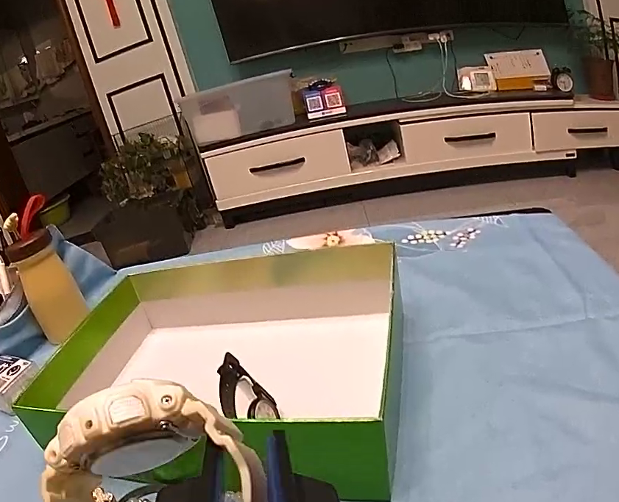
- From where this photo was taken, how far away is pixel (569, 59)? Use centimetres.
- 190.8 centimetres
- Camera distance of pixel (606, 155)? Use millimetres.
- 1946 millimetres
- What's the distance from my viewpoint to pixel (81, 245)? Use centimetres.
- 250.2 centimetres
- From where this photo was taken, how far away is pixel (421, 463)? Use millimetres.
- 260 millimetres
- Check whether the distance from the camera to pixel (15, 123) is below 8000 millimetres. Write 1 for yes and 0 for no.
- 1
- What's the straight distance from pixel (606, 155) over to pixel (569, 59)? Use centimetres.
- 51.3 centimetres
